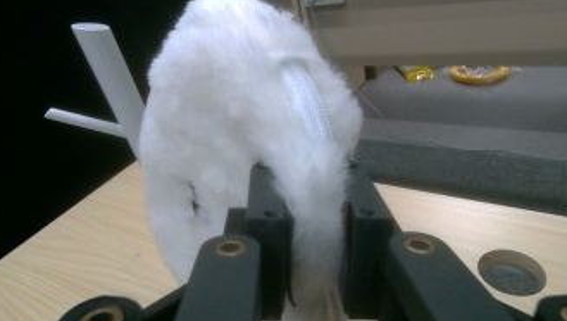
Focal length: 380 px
Looking at this photo, what's the depth of the surface at (x=523, y=297) in cm? Number only. -> 30.4
What's the depth to the surface at (x=548, y=287) in cm? Number only. -> 30.9
Relative to the camera, is the surface at (x=400, y=23) farther off than the surface at (x=371, y=271)? -> yep
Give the depth of the surface at (x=300, y=216) relative to the camera. Use cm. Number only. -> 8.2
The surface at (x=467, y=254) or the surface at (x=105, y=69), which one's closer? -> surface at (x=105, y=69)
How far is the surface at (x=467, y=254) away from the surface at (x=105, y=69) in cm? Number only. -> 33.5
